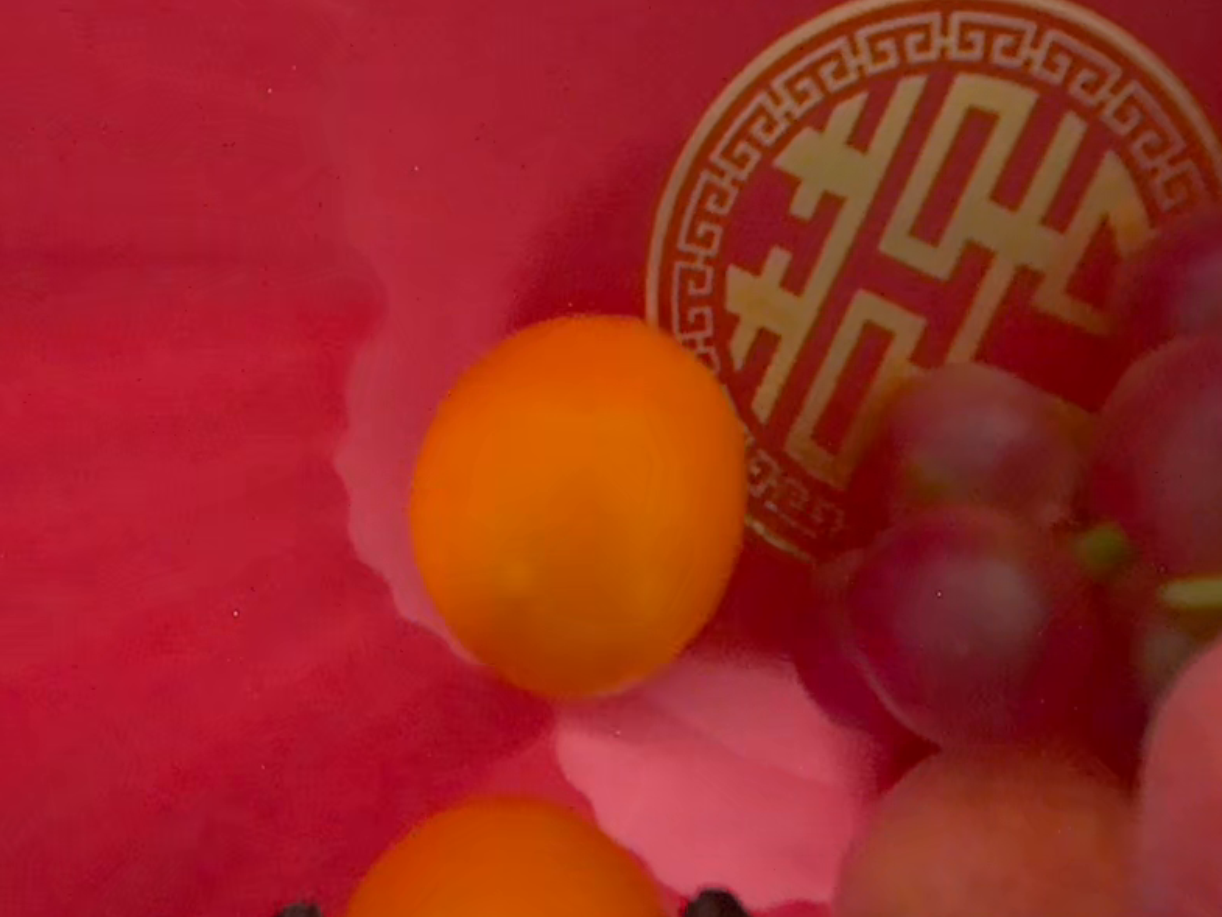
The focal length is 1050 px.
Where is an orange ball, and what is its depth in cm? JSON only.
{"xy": [581, 450], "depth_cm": 9.0}
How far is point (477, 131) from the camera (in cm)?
11.4
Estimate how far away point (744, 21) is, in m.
0.109
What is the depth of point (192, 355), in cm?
11.1
